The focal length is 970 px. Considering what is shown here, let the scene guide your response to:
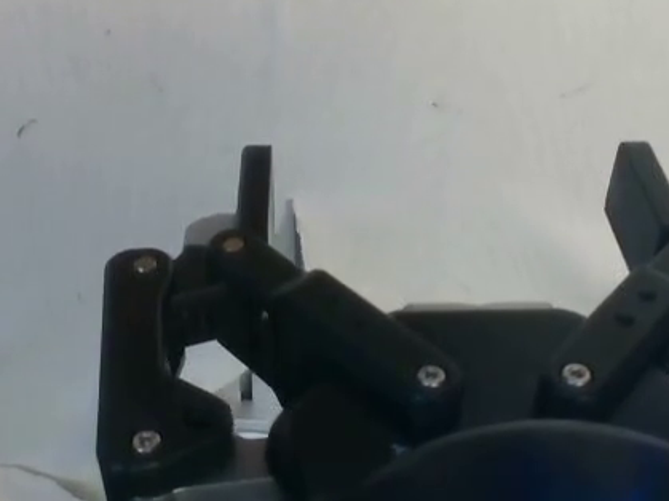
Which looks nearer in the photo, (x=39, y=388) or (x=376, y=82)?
(x=376, y=82)

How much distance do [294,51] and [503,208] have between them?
157mm

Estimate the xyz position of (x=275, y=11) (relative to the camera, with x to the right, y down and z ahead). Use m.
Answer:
(-0.030, -0.121, 0.502)

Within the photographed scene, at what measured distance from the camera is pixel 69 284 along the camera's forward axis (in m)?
0.61

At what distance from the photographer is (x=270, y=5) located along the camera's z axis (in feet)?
1.64

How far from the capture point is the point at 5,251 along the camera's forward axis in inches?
23.50

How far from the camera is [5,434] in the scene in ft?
2.30

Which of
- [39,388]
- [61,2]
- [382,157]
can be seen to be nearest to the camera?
[61,2]

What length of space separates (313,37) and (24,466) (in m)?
0.41

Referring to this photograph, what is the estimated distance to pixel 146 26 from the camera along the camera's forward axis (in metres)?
0.51

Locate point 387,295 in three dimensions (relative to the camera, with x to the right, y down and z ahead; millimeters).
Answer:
(34, 29, 619)

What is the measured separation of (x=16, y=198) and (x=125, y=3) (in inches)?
5.67

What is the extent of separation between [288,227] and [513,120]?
0.476ft

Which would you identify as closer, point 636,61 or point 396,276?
point 636,61

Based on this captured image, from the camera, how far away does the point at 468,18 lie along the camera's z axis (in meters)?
0.51

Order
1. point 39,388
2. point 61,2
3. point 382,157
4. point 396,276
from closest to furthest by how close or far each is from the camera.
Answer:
point 61,2
point 382,157
point 396,276
point 39,388

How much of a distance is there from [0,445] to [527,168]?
0.43 meters

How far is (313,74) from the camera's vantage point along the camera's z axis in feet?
1.72

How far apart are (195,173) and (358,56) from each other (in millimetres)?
118

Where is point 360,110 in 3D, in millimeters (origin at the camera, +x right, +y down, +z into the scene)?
(14, -77, 538)

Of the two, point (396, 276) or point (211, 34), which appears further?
point (396, 276)

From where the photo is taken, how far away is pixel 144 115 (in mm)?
539

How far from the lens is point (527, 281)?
61.2cm
